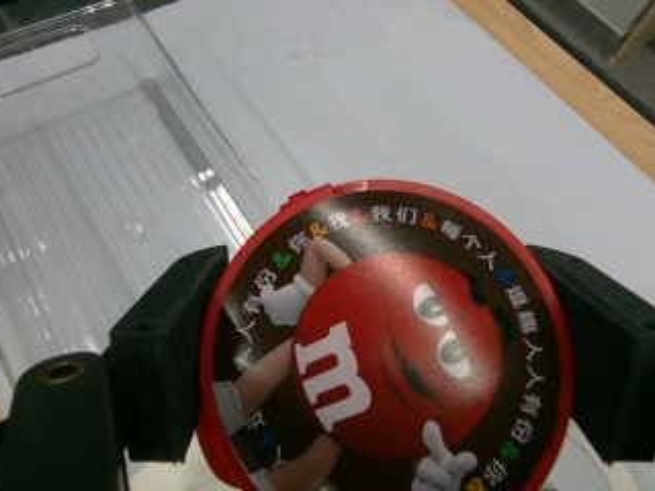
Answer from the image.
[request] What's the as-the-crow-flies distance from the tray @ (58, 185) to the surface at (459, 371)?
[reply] 14 inches.
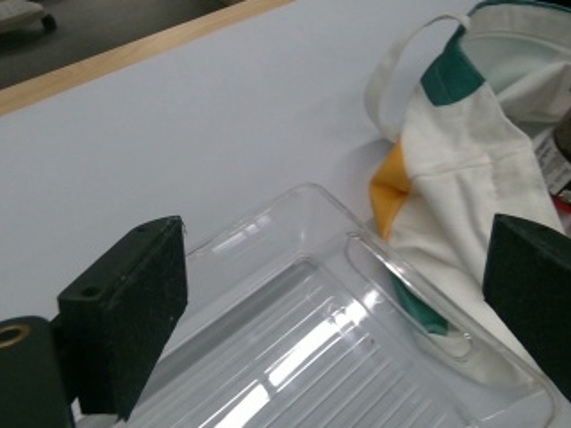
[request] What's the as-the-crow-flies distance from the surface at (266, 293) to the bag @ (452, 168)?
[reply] 6 inches.
